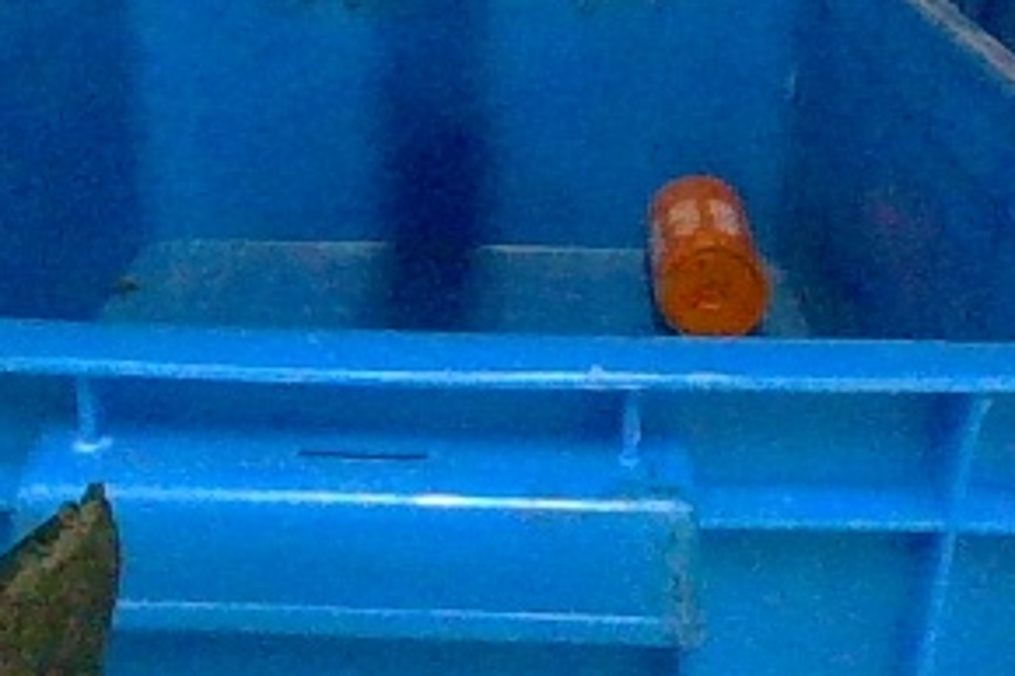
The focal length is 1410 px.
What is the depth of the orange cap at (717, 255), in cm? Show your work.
Actual size ≈ 4.3 cm
Edge pixels: (649, 255), (757, 255)
Size in the image = 757 − 649 = 108 px
Distance from the camera = focal length × actual size / size in the image = 1410 × 4.3 / 108 = 56.1 cm
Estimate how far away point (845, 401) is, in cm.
21.6
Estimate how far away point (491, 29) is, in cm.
60.8
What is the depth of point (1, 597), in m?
0.087
